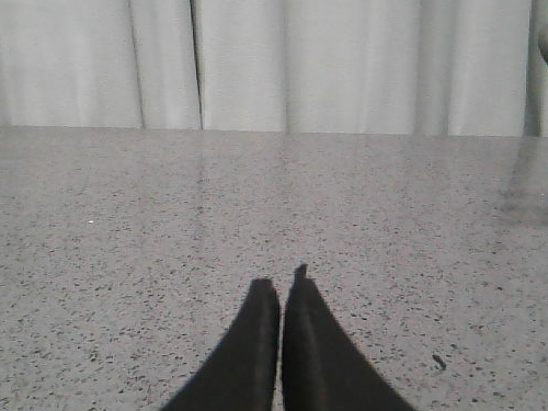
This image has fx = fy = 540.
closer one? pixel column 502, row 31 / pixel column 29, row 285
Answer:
pixel column 29, row 285
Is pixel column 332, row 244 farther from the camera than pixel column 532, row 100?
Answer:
nope
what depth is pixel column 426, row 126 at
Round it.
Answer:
67 centimetres
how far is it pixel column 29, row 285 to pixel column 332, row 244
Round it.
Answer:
19 centimetres
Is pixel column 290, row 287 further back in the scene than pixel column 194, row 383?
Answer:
yep
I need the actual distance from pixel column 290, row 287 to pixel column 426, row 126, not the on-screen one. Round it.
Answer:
61 centimetres
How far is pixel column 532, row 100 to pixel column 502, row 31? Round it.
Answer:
10 centimetres
